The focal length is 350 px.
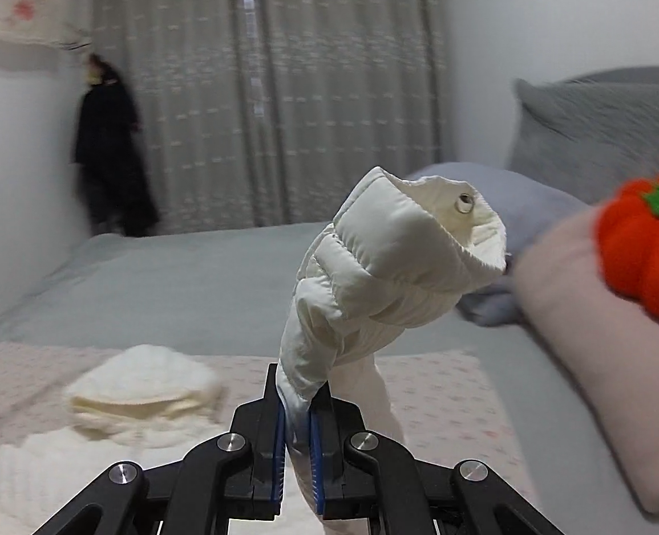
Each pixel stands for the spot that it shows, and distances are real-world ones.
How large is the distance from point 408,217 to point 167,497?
83 mm

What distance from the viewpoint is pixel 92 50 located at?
180.5 centimetres

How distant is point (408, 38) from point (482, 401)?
2.42 meters

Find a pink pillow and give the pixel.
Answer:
(610, 368)

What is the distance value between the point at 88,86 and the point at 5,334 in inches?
81.85

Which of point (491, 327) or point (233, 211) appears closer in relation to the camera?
point (491, 327)

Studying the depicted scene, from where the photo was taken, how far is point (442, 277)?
0.09 m

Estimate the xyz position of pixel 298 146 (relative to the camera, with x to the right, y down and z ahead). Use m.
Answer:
(-0.197, -0.822, 2.278)

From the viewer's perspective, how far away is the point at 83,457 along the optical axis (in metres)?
0.34

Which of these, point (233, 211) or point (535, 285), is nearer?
point (535, 285)

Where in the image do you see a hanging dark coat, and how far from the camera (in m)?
(113, 157), 1.950 m

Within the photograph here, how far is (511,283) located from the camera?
2.092 feet

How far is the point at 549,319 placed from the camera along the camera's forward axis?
508 millimetres

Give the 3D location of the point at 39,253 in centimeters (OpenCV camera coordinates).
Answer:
(-170.6, -10.6, 156.2)

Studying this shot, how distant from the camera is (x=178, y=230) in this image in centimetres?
242.2

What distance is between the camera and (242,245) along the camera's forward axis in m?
1.28

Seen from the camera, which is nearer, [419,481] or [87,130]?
[419,481]

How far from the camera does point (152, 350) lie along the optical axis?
0.55m

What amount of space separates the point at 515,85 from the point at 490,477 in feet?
5.71
